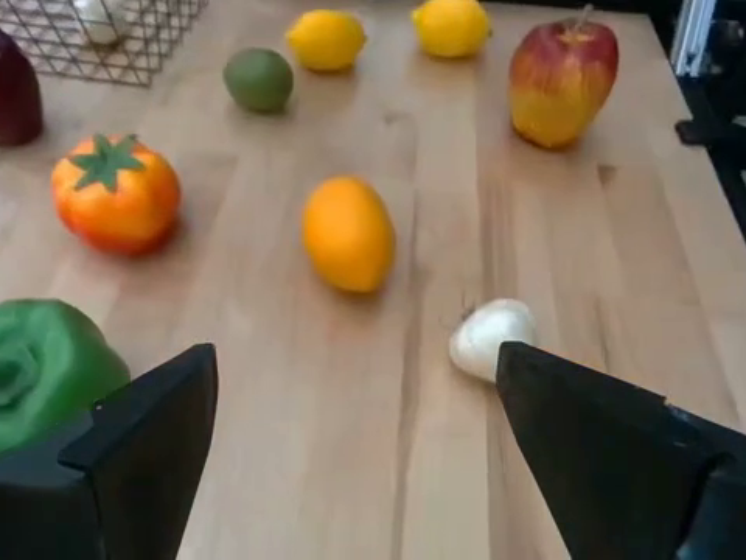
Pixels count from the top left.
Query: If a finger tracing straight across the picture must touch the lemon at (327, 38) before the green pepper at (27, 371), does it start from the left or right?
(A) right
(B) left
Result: A
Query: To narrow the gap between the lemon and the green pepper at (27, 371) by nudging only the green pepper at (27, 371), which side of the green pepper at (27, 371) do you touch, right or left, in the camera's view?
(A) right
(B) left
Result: B
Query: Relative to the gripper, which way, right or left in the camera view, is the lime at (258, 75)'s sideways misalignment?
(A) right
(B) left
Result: B
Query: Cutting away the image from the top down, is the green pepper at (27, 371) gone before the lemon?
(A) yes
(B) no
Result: B
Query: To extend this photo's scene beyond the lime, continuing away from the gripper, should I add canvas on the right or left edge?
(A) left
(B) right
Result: A
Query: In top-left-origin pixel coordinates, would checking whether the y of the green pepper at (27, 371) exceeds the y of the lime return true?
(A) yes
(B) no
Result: A
